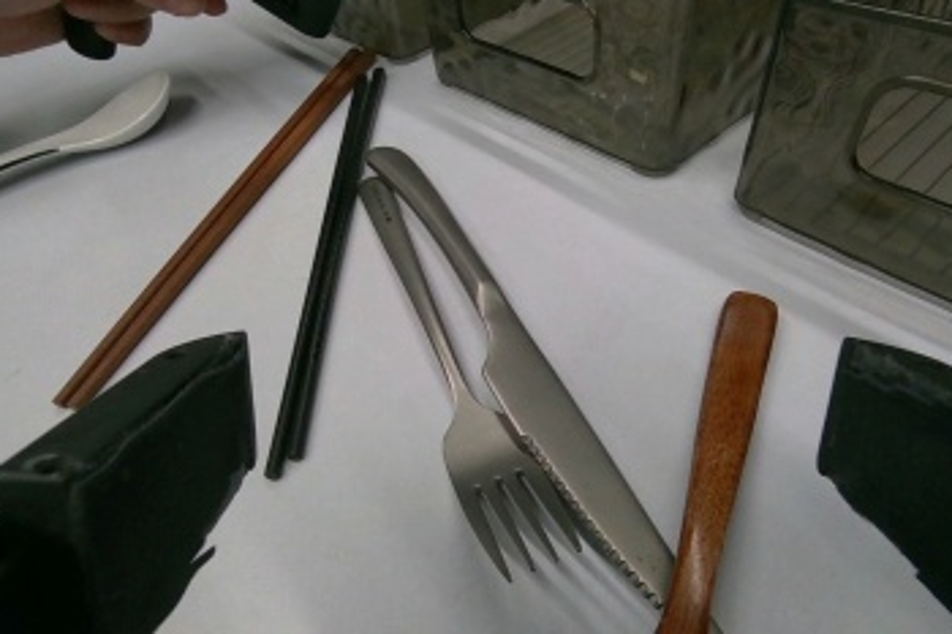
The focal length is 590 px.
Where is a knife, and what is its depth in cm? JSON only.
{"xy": [553, 434], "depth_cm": 16.5}
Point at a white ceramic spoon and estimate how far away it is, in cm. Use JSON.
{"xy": [129, 112], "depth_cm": 31.2}
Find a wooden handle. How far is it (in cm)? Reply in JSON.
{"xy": [741, 346], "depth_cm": 17.3}
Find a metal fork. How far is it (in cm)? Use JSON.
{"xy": [499, 477], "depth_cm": 16.0}
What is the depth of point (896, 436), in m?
0.08
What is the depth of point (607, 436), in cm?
16.7
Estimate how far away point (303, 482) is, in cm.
17.0
